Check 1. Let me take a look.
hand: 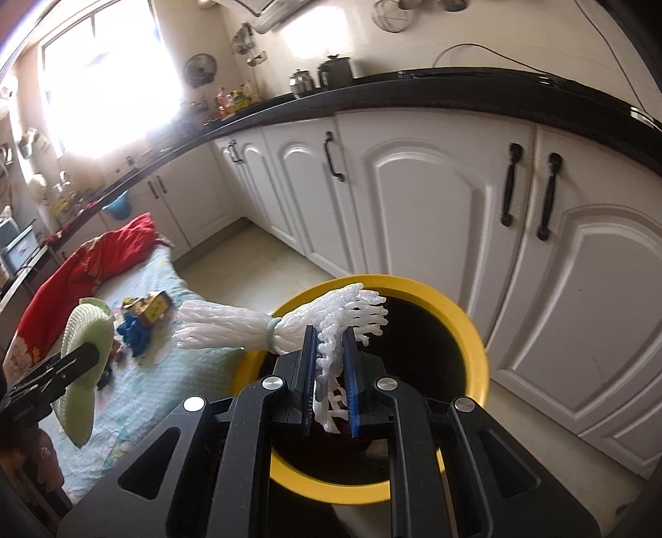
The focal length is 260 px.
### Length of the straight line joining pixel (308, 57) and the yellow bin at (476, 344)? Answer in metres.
1.487m.

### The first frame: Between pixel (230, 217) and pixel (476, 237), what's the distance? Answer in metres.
1.562m.

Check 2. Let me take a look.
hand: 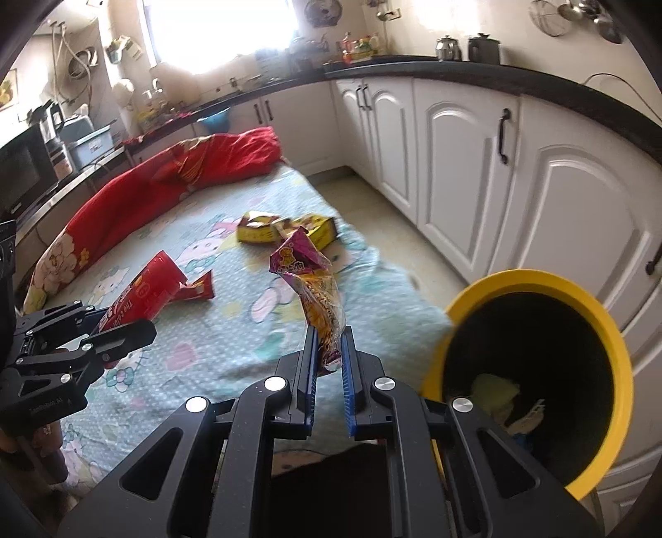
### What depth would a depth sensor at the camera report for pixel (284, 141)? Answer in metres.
1.350m.

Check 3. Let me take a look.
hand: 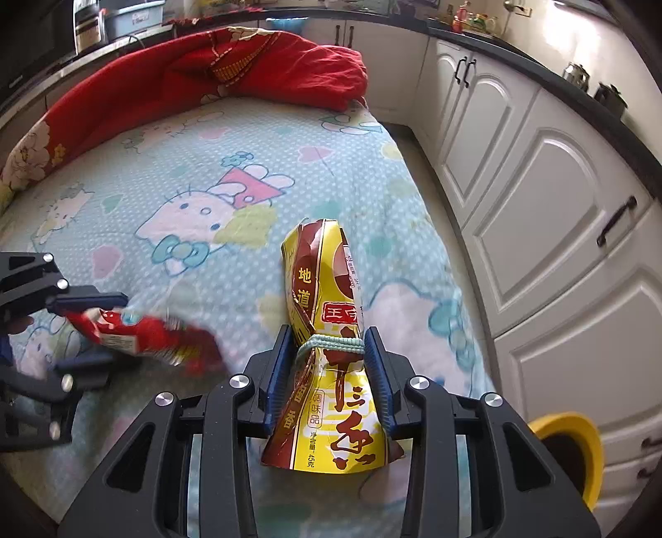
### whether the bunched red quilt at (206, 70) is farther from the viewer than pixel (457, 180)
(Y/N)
N.

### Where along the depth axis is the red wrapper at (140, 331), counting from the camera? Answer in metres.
0.094m.

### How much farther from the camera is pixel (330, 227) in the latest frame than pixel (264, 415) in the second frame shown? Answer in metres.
0.061m.

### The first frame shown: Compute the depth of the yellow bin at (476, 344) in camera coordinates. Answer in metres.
0.217m.

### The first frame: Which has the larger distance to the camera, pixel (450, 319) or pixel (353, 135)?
Pixel (353, 135).

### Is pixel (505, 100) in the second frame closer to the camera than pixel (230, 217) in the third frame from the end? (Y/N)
Y.

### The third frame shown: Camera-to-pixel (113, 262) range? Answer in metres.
0.134m.

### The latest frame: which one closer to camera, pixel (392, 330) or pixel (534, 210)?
Pixel (392, 330).

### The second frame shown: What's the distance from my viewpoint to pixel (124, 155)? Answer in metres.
0.991m.

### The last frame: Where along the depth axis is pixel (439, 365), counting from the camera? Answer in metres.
0.115m.

